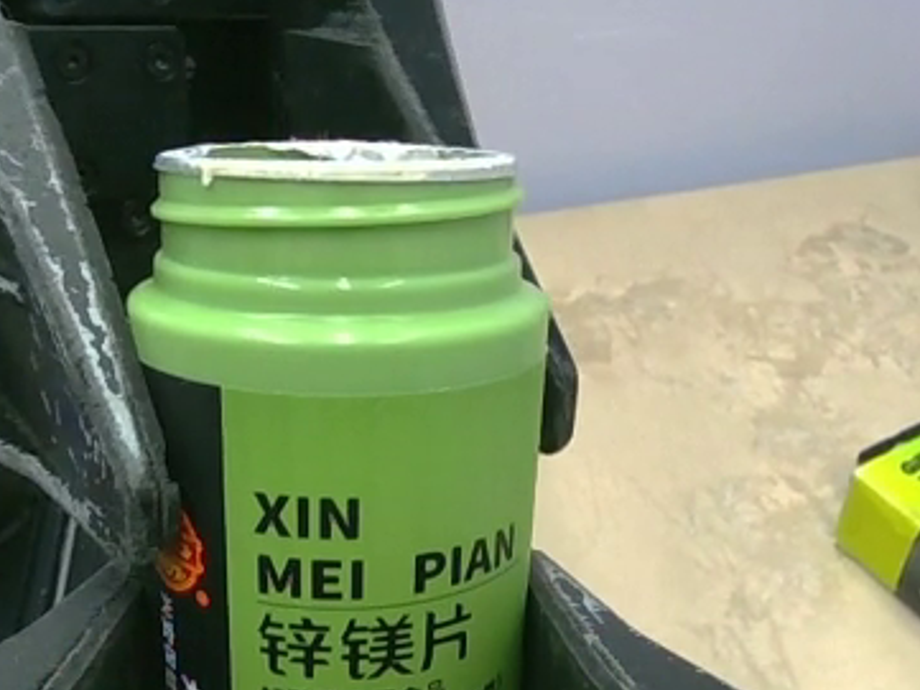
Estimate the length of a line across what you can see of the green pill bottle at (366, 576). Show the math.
Physical size ≈ 4.2 cm
Opposite edges: (159, 576), (526, 576)
Size in pixels = 526 - 159 = 367 px
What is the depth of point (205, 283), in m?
0.100
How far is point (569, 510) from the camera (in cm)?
56.7
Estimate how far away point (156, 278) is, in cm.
10.8
